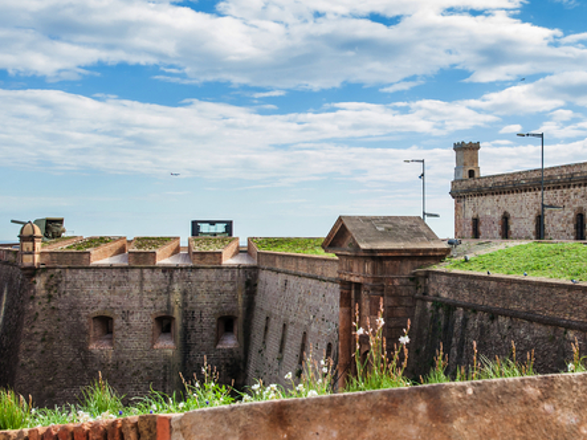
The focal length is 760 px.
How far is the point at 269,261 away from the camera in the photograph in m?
28.6

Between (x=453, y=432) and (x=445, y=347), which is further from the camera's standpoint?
(x=445, y=347)

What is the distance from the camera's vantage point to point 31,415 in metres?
5.07

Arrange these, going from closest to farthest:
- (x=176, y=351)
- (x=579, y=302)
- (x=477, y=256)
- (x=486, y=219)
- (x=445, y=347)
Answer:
(x=579, y=302), (x=445, y=347), (x=477, y=256), (x=176, y=351), (x=486, y=219)

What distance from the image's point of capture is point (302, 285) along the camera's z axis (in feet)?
79.0

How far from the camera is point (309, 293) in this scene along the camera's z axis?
76.3ft

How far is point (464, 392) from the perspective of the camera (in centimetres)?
282

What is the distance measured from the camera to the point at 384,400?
9.61ft

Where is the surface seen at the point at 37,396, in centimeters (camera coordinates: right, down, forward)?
(-936, 655, 2908)

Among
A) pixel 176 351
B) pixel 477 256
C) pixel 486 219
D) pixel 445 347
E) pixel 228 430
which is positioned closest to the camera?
pixel 228 430

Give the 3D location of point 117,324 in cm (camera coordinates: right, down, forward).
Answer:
(-666, 399, 2976)

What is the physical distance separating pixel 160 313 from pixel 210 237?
7.44 m

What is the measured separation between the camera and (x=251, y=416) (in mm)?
3232

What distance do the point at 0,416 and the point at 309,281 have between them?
18735 millimetres

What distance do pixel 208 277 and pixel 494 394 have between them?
27910mm

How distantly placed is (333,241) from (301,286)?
24.6 feet

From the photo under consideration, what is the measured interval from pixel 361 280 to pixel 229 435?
13.2m

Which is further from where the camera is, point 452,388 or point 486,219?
point 486,219

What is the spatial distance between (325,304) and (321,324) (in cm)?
63

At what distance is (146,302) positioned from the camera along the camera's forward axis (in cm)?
2984

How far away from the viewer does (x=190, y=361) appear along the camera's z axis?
29.9m

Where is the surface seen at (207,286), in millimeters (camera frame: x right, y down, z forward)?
(-3341, 2650, 30358)
